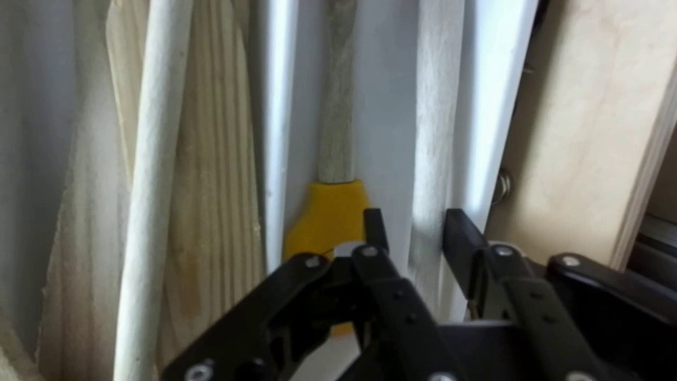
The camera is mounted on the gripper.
Order pixel (638, 266) and pixel (238, 184) by distance to the camera: which is closest? pixel (238, 184)
Quick one: depth of the wooden handle seen at (433, 143), in centimeters? Roughly is fine. Just the number. Answer "null" if you can't see it. 16
